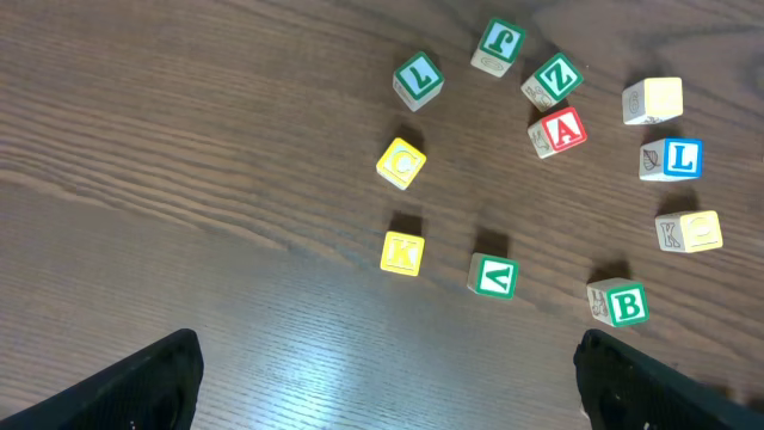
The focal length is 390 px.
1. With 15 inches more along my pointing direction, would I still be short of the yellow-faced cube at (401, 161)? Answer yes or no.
no
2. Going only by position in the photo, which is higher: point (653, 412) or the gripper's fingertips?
the gripper's fingertips
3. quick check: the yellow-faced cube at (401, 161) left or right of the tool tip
right
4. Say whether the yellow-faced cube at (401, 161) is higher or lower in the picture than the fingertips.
higher
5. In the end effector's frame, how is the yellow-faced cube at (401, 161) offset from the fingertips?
right: 0.5 inches / down: 0.9 inches / forward: 8.7 inches
